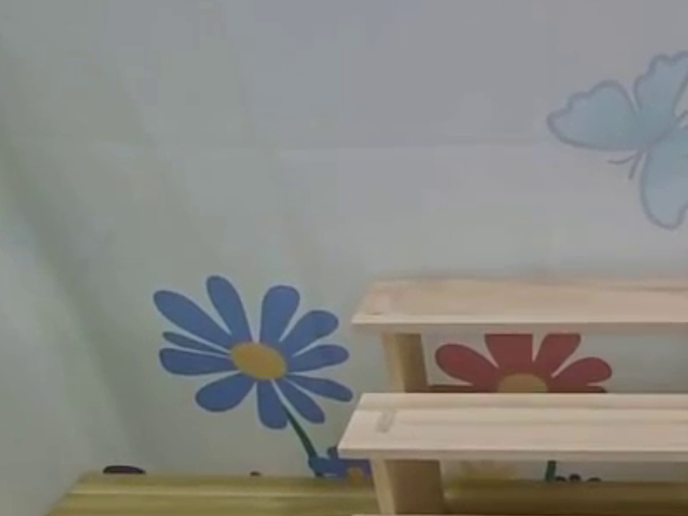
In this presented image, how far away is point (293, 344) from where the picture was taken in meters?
0.68

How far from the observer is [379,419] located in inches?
21.24

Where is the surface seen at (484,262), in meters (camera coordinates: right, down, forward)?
(0.096, 0.002, 0.599)

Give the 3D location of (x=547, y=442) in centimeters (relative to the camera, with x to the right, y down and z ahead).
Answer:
(11.9, 12.0, 49.1)

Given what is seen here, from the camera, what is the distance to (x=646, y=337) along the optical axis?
60.4cm

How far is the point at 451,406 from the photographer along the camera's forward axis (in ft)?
1.77

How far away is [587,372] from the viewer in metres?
0.63

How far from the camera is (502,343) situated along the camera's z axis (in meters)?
0.64

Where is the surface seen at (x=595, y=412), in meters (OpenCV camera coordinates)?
(0.154, 0.103, 0.505)

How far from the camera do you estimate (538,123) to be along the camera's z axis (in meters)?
0.55

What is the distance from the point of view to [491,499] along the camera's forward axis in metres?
0.69

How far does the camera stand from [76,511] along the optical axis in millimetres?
786
